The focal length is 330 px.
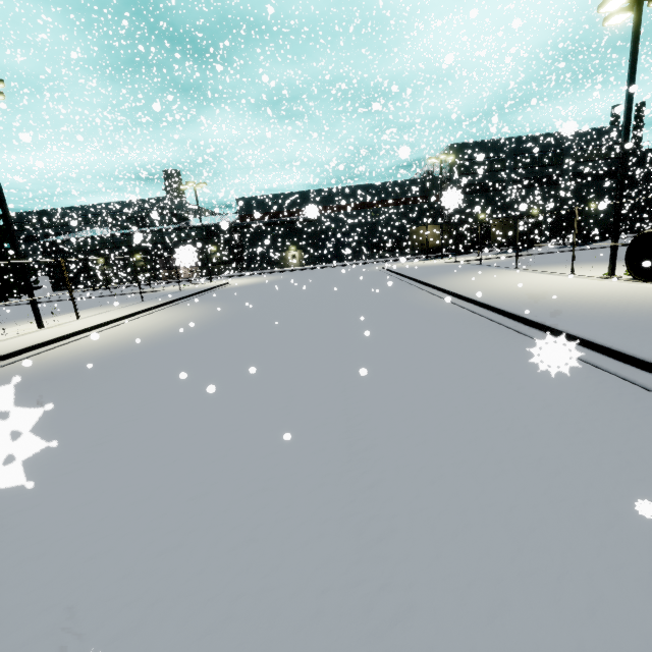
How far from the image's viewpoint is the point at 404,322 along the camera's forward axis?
33.7 ft

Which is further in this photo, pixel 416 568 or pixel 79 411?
pixel 79 411

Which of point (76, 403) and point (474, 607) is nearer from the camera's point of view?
point (474, 607)

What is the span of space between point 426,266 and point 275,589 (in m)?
27.4

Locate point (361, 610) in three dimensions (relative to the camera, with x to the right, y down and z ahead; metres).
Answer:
(0.25, 1.99, 2.27)

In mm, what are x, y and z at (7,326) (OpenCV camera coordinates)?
(-17181, 27, 17594)

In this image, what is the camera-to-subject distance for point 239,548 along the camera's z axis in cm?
284

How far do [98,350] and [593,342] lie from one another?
43.4ft

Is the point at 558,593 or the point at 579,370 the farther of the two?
the point at 579,370

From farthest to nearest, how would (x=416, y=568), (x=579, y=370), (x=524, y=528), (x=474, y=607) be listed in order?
1. (x=579, y=370)
2. (x=524, y=528)
3. (x=416, y=568)
4. (x=474, y=607)

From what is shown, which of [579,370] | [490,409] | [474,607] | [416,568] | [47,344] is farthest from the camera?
[47,344]

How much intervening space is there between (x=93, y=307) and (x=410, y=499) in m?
26.6

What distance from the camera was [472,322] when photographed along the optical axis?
9.47 m

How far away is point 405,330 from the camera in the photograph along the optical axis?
30.5 ft

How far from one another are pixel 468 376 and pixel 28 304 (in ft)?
134

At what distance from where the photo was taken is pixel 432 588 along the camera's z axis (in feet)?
7.74

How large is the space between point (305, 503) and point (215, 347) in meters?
7.02

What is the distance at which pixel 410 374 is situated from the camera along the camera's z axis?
6.20 meters

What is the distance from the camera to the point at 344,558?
8.71ft

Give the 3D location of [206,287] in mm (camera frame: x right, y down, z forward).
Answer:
(-10327, -3296, 28125)

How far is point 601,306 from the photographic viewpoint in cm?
880

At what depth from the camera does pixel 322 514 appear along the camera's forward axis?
3.12 metres

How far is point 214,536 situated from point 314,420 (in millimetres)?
2129
